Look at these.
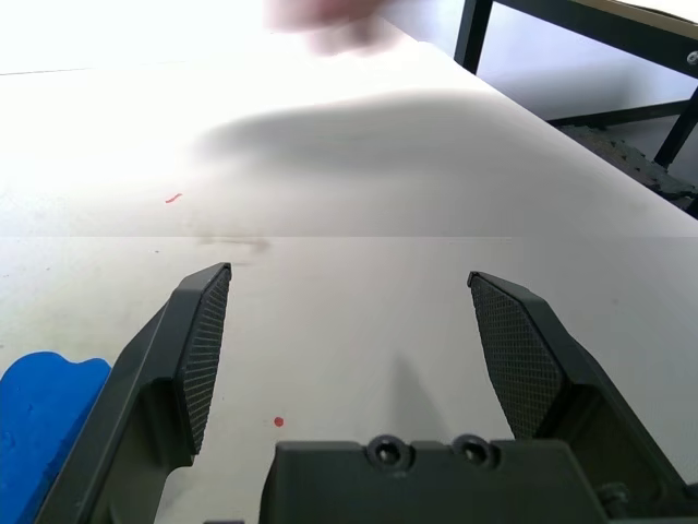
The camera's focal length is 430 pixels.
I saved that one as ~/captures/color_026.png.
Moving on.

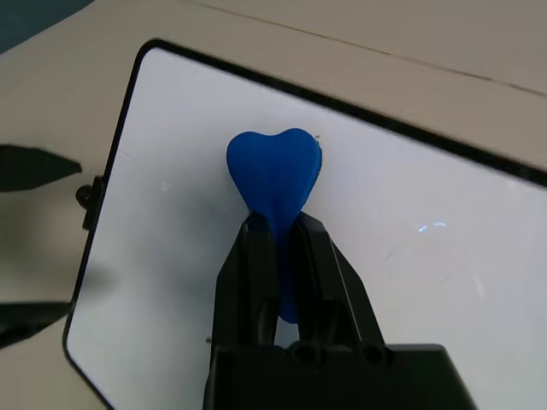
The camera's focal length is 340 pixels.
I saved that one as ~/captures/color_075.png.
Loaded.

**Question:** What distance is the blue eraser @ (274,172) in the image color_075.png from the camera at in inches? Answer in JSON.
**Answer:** {"estimate_in": 4.8}

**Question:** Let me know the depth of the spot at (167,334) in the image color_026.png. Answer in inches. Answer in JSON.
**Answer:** {"estimate_in": 3.4}

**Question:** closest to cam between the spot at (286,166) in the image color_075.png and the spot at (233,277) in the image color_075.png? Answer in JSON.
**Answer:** {"estimate": "spot at (233,277) in the image color_075.png"}

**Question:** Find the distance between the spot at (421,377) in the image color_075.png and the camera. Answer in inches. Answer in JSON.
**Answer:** {"estimate_in": 2.5}

